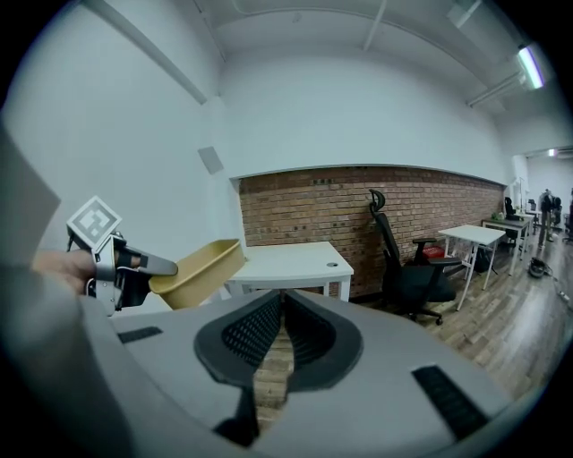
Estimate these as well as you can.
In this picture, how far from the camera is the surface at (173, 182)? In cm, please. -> about 67.4 cm
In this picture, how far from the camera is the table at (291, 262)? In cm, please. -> about 85.0 cm
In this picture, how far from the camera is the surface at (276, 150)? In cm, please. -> about 103.5 cm
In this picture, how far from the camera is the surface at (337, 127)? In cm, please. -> about 96.6 cm
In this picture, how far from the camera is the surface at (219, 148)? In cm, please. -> about 95.2 cm
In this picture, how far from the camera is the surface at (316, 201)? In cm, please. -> about 121.3 cm
